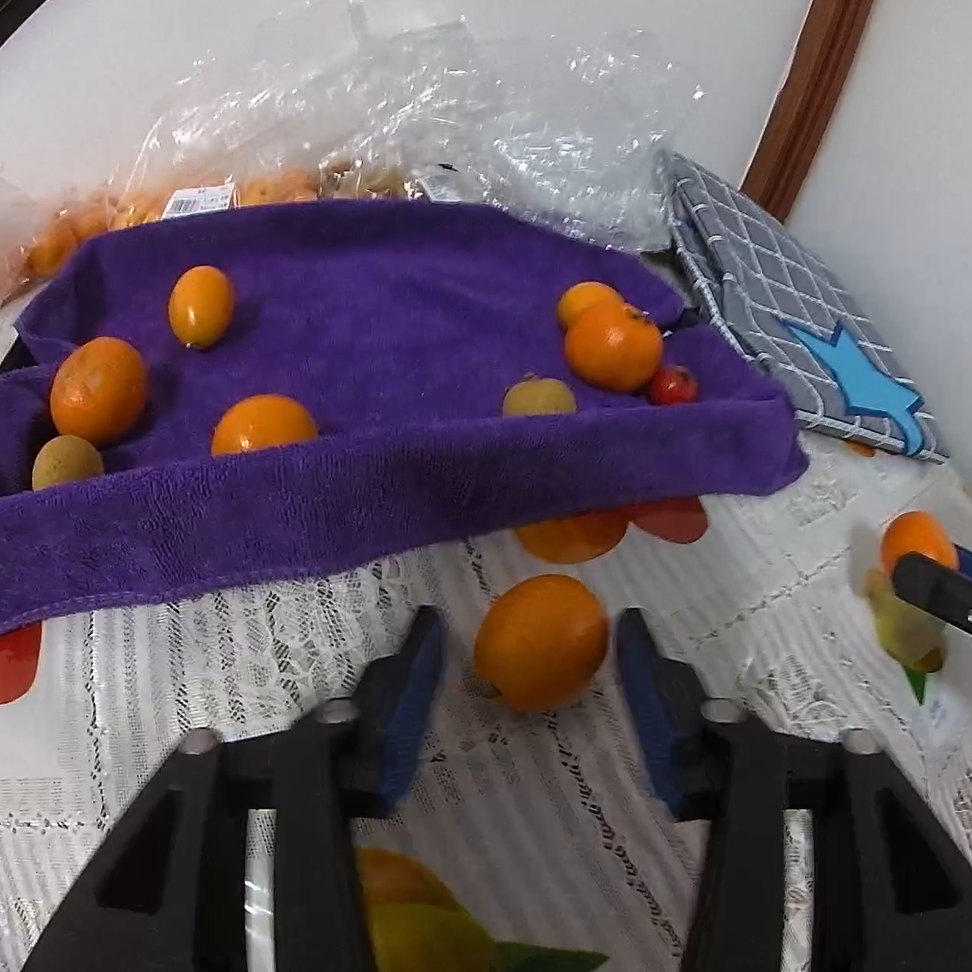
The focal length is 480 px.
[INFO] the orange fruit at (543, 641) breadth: 0.033 m
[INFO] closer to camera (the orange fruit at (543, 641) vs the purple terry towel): the orange fruit
